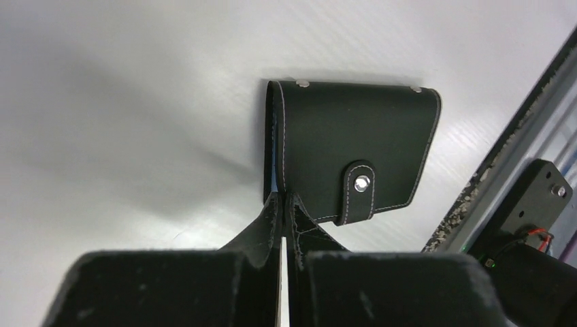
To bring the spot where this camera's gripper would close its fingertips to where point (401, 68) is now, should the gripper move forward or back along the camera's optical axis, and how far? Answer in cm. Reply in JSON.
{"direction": "forward", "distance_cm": 2.8}

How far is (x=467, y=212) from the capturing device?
0.855 ft

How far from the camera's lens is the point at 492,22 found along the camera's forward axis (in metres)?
0.193

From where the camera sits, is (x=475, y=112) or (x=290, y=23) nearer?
(x=290, y=23)

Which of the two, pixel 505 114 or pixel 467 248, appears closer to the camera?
pixel 505 114

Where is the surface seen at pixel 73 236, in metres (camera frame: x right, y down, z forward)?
(-0.102, 0.034, 0.139)

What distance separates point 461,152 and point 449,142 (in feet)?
0.057

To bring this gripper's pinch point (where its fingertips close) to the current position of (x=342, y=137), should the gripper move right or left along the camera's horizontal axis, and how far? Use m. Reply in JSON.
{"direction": "right", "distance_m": 0.030}

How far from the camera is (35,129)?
0.400ft

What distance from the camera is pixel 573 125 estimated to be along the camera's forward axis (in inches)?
10.21

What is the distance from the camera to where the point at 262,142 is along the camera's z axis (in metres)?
0.159

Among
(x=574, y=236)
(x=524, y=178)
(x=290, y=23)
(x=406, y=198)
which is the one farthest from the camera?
(x=574, y=236)

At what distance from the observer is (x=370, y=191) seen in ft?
0.555

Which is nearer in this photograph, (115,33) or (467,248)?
(115,33)

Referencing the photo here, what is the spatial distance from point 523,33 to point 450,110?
7.8cm

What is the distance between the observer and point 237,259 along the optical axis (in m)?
0.035

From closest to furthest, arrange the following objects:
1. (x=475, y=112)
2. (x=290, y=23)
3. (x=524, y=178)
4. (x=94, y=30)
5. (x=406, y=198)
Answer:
(x=94, y=30), (x=290, y=23), (x=406, y=198), (x=475, y=112), (x=524, y=178)

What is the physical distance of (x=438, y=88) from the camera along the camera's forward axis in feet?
0.632

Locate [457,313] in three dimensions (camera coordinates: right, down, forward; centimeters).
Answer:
(1.7, 1.5, 3.0)

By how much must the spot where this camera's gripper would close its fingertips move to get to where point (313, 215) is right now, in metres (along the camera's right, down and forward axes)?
(0.016, 0.011, 0.012)

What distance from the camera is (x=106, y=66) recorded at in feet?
0.408

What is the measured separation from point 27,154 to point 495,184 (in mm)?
324

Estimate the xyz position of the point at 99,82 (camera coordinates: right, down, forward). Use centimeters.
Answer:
(-8.0, -3.5, 12.5)

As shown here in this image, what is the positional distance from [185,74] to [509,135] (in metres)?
0.272

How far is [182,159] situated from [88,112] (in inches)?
1.74

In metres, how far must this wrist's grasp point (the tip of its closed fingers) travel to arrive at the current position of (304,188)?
0.012

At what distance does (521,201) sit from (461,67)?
0.458ft
